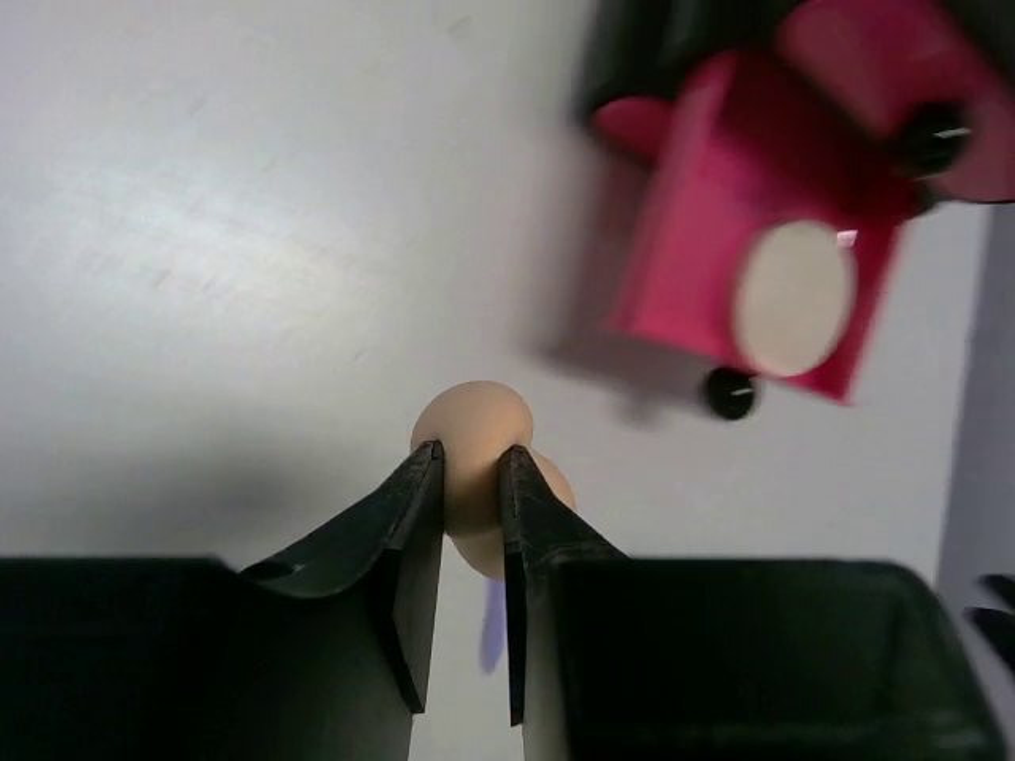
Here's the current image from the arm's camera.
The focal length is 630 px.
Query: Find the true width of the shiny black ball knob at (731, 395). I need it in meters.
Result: My estimate is 0.028 m.
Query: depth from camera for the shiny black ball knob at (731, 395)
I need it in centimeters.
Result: Close to 32.5 cm.
